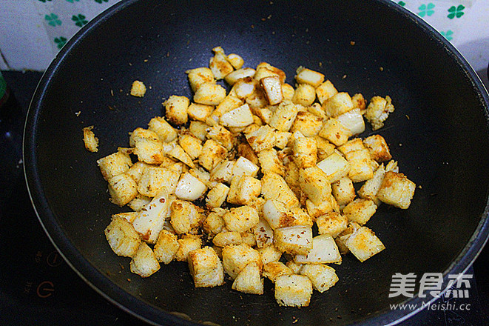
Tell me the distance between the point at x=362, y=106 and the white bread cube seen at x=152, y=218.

About 0.160 m

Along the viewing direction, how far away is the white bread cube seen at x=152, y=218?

About 0.337 m

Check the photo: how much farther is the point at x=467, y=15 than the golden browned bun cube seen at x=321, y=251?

About 0.055 m

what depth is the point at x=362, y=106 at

About 0.391 m

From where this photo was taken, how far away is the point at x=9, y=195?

About 0.366 m

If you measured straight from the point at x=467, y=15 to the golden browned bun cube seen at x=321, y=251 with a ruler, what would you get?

About 0.192 m

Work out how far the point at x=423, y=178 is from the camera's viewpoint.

About 0.359 m

